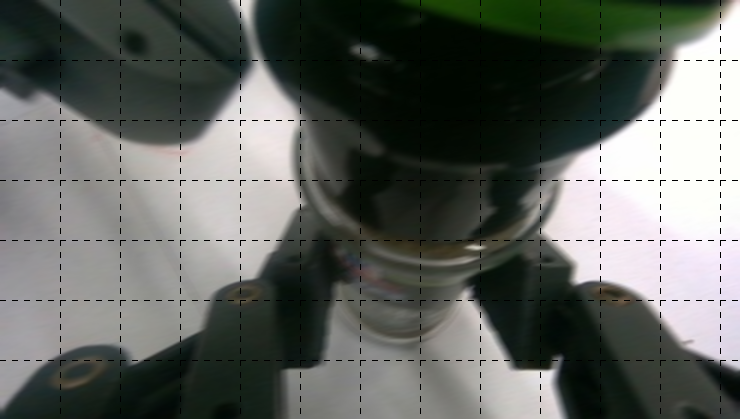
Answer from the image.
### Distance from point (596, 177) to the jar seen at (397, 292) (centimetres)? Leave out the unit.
12.7

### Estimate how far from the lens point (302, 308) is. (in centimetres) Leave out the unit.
6.9

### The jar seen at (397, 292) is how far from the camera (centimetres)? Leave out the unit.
6.0

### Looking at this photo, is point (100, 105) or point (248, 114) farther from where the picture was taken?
point (248, 114)

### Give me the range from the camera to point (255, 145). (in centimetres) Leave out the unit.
15.6

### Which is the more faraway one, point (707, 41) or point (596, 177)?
point (707, 41)

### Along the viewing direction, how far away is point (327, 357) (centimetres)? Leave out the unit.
11.9

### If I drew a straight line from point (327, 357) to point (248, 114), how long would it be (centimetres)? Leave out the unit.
10.6

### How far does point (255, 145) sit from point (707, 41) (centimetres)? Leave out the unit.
22.4

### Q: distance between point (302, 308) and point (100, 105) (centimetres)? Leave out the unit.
4.4

